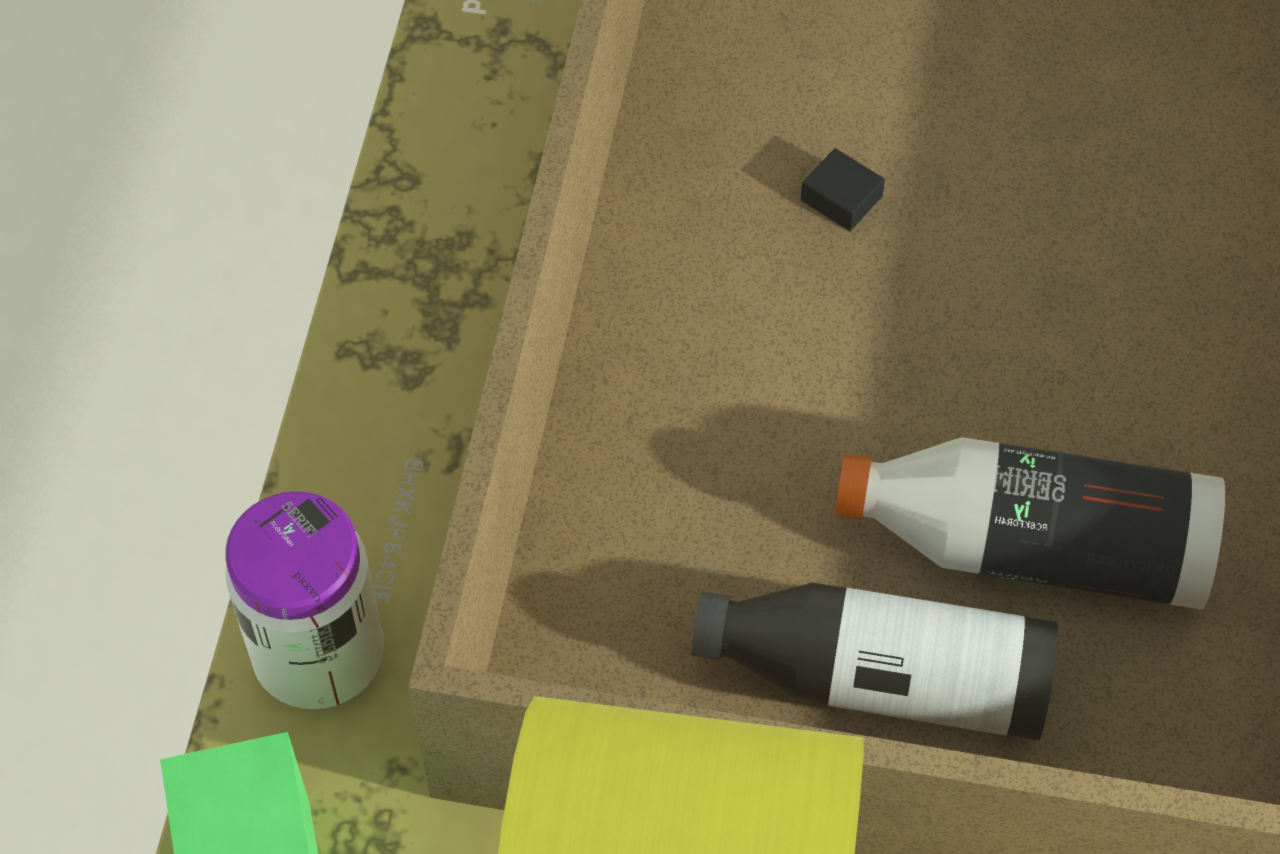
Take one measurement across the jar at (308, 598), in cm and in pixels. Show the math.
Physical span ≈ 6.0 cm
Edges: (237, 616), (371, 583)
Span in the image = √((371 - 237)² + (616 - 583)²) = 138 px
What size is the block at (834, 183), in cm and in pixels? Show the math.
Physical span ≈ 3.6 cm
Edges: (813, 170), (871, 207)
Span in the image = √((871 - 813)² + (207 - 170)²) = 69 px
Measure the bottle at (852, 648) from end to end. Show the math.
Physical span ≈ 16.1 cm
Edges: (695, 622), (1051, 681)
Span in the image = √((1051 - 695)² + (681 - 622)²) = 361 px
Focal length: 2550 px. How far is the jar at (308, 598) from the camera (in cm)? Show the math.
Depth = focal length × physical span / span in the image = 2550 × 6.0 / 138 = 110.9 cm
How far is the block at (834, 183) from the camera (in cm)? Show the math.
Depth = focal length × physical span / span in the image = 2550 × 3.6 / 69 = 133.0 cm
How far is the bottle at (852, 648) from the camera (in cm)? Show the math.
Depth = focal length × physical span / span in the image = 2550 × 16.1 / 361 = 113.7 cm
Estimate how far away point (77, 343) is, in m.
2.065
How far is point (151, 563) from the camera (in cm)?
196.3
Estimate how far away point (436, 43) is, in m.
1.374
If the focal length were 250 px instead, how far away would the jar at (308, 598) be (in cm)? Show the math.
Depth = focal length × physical span / span in the image = 250 × 6.0 / 138 = 10.9 cm
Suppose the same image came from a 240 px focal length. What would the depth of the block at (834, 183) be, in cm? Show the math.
Depth = focal length × physical span / span in the image = 240 × 3.6 / 69 = 12.5 cm
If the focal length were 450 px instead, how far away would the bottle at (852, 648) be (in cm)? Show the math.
Depth = focal length × physical span / span in the image = 450 × 16.1 / 361 = 20.1 cm
